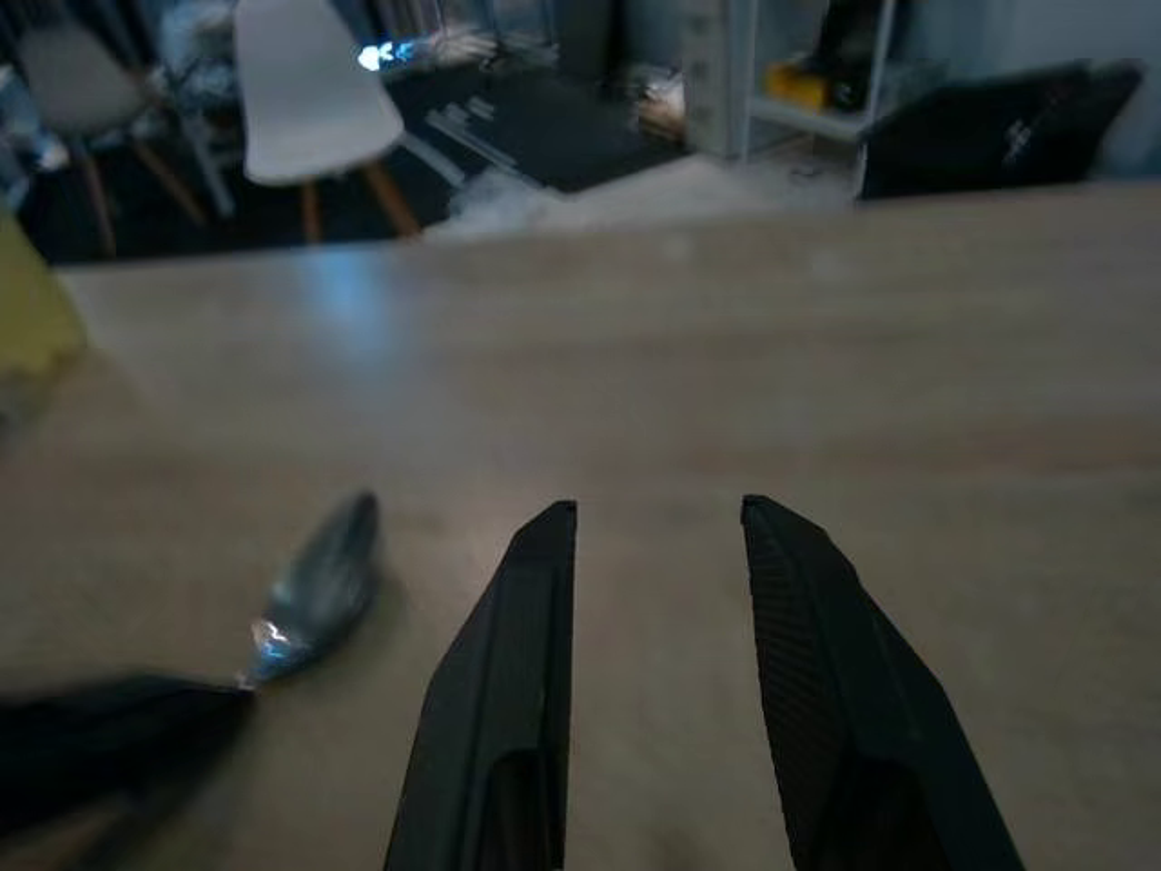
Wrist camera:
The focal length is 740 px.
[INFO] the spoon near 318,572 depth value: 23 cm
